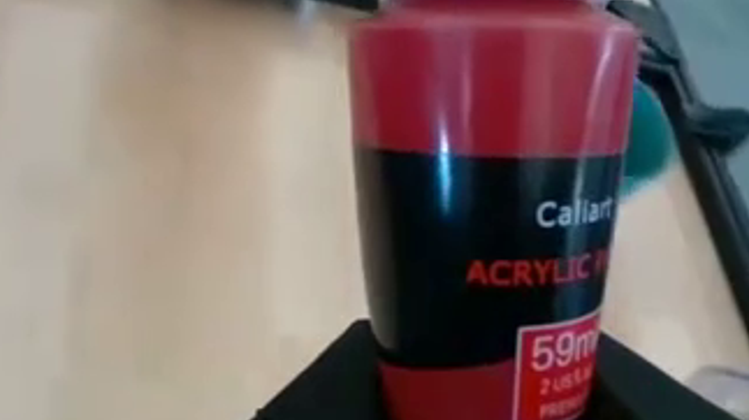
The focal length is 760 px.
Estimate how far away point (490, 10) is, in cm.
7.4
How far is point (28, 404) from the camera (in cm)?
30.6
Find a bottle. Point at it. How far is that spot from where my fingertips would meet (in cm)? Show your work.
Where the fingertips would meet: pixel (480, 354), depth ≈ 10.9 cm
Bottle: pixel (490, 54), depth ≈ 7.2 cm
Forward = object depth − fingertip depth = 7.2 − 10.9 = -3.7 cm
Right of the fingertips ≈ -0.3 cm
Down from the fingertips ≈ -3.5 cm
Straight-line distance = √(forward² + right² + down²) = √((-3.7)² + (-0.3)² + (-3.5)²) = 5.1 cm
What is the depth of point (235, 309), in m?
0.366
